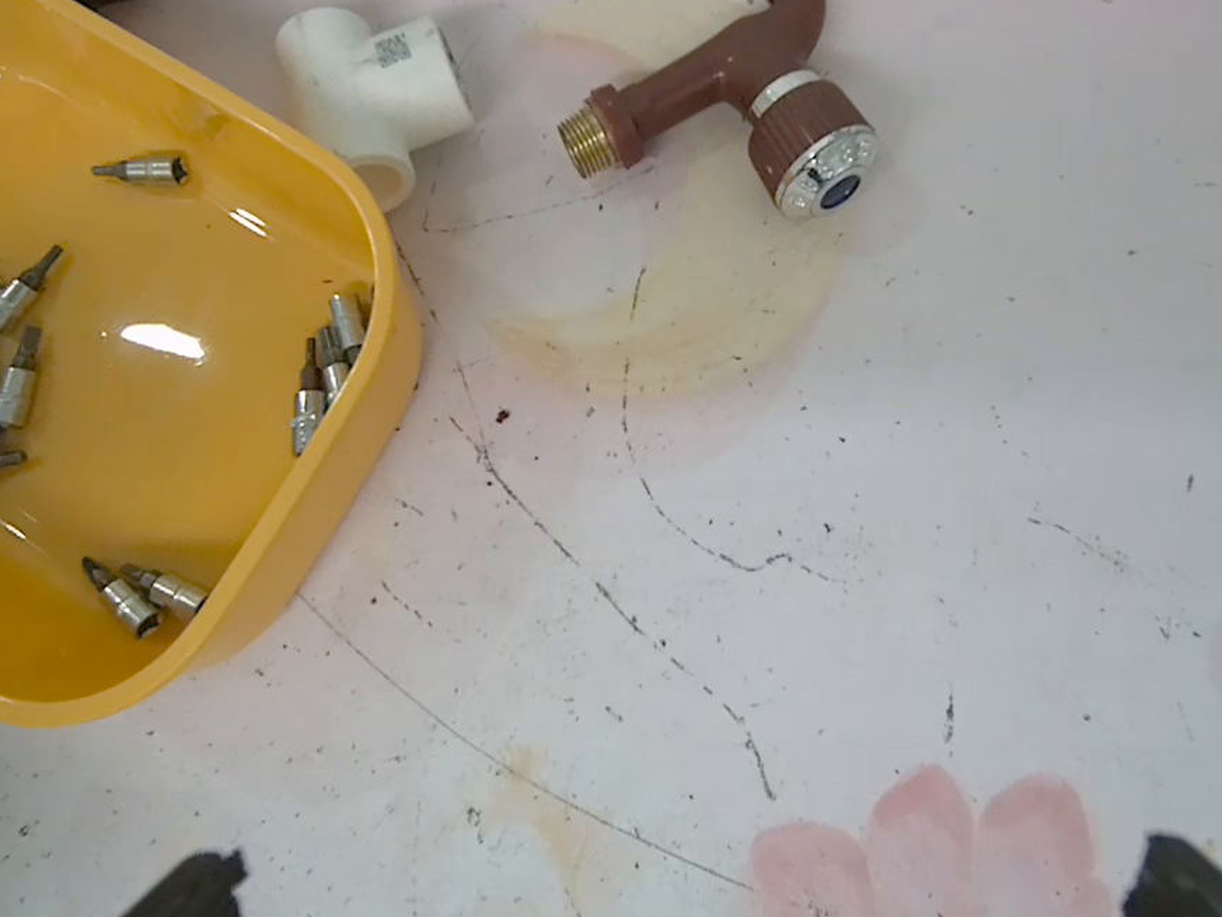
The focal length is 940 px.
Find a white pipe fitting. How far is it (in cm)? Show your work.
Position in the image: (373, 87)
Opposite edges: (301, 13), (436, 141)
Size in pixels = sqrt((436 - 301)^2 + (141 - 13)^2) = 186 px
True size: about 6.0 cm
Distance = focal length * true size / size in pixels = 940 * 6.0 / 186 = 30.3 cm
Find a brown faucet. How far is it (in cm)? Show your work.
Position in the image: (813, 140)
Opposite edges: (689, 50), (847, 199)
Size in pixels = sqrt((847 - 689)^2 + (199 - 50)^2) = 217 px
True size: about 7.3 cm
Distance = focal length * true size / size in pixels = 940 * 7.3 / 217 = 31.6 cm
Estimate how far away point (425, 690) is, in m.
0.30
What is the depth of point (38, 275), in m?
0.33
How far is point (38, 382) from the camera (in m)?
0.33
